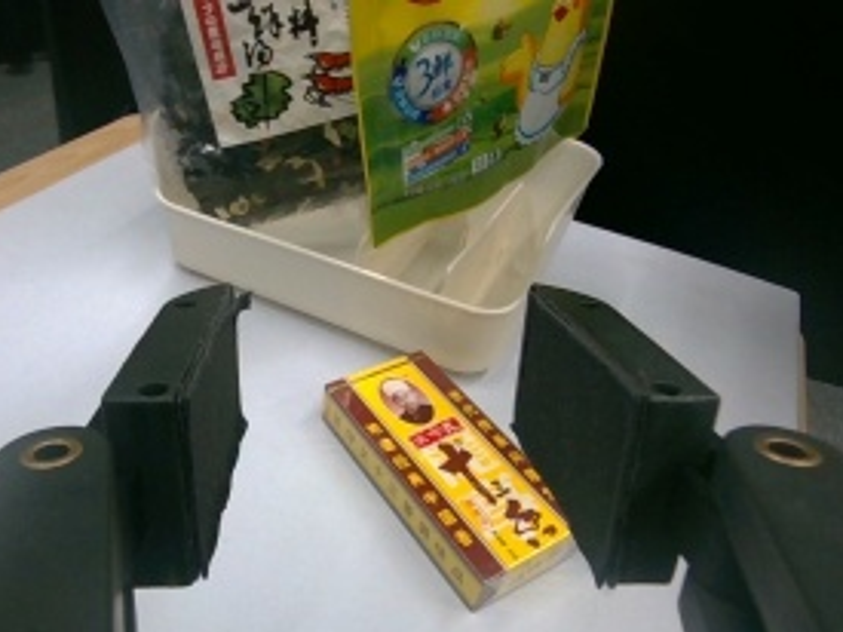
Give me a length estimate for the yellow box @ [464, 489]. Use meters. Leave out the unit.
0.119
Let me know the depth of the yellow box @ [464, 489]. Use meters. Leave out the unit.
0.280
